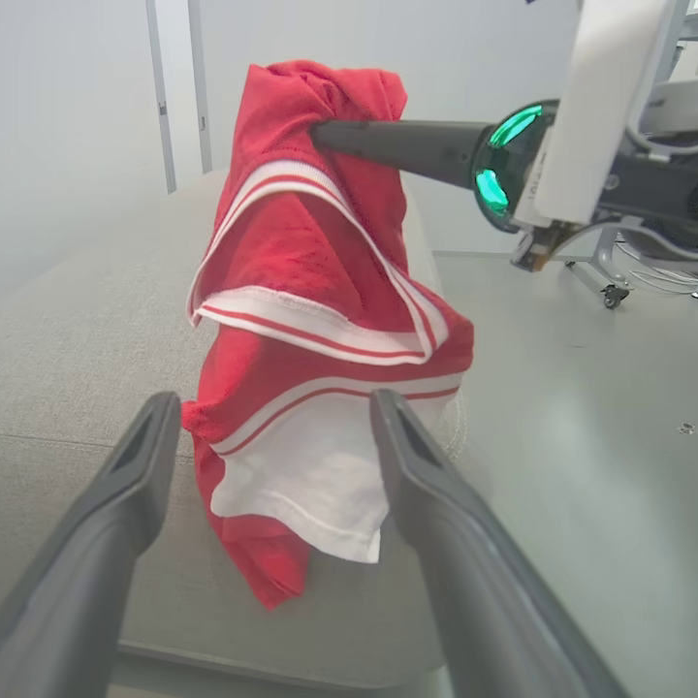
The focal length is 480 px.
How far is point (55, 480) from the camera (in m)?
0.364
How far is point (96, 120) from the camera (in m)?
1.111
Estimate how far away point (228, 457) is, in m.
0.263
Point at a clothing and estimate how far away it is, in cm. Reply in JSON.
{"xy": [337, 331], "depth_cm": 22.6}
